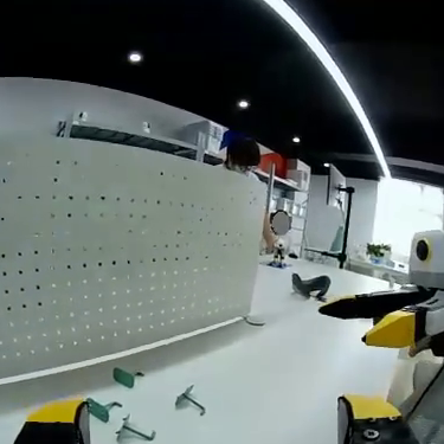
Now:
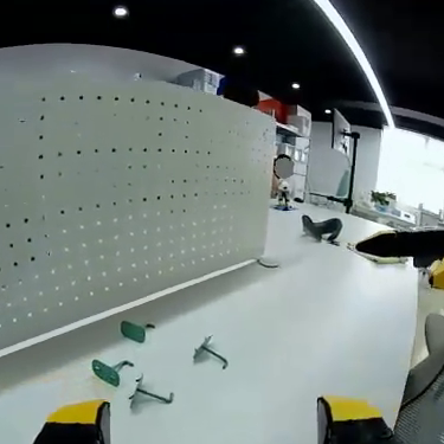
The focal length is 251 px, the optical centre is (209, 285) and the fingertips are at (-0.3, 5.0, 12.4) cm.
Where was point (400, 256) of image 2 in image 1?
[363, 317]
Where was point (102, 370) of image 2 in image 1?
[94, 407]
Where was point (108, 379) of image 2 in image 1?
[99, 415]
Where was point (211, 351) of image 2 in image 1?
[191, 399]
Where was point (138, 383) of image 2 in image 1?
[125, 421]
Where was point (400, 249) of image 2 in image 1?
[361, 311]
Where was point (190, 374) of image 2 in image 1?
[172, 418]
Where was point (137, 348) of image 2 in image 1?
[127, 392]
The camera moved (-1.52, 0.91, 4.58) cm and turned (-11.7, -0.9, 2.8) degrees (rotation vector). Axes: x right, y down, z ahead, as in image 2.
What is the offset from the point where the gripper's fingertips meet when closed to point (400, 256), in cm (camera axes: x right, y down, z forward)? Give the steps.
Same point in image 1: (363, 317)
Lens distortion: too large to triangulate
Depth by eye ≈ 20.6 cm
Right of the camera ≈ 20.1 cm
Down from the camera ≈ -3.0 cm
Offset = (right, down, depth) - fingertips = (20.1, -3.0, 20.6) - (-0.3, 5.0, 12.4) = (20.4, -8.0, 8.2) cm
Between the fingers? no
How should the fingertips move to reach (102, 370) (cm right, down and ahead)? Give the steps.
Same point in image 1: (94, 407)
Lens distortion: too large to triangulate
Depth by eye ≈ 26.4 cm
Right of the camera ≈ -12.6 cm
Down from the camera ≈ 10.0 cm
Offset = (right, down, depth) - fingertips = (-12.6, 10.0, 26.4) - (-0.3, 5.0, 12.4) = (-12.3, 5.0, 14.0) cm
Between the fingers? no
